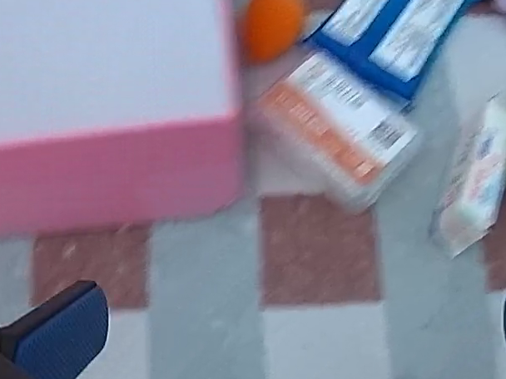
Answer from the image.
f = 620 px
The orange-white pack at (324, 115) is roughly 6.2 centimetres across.
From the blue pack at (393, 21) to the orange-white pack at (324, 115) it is 9.6 centimetres.
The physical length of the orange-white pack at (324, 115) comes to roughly 8.8 centimetres.
